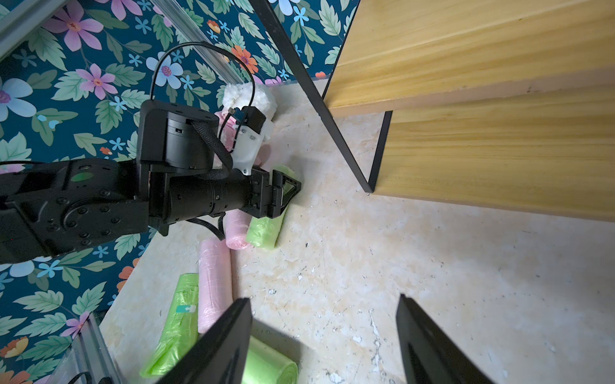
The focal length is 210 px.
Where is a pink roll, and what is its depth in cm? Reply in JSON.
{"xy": [214, 259], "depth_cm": 36.6}
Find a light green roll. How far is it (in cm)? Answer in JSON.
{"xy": [270, 368], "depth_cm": 24.3}
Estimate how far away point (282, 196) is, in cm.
31.4
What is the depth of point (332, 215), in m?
0.348
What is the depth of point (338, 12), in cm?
43.7
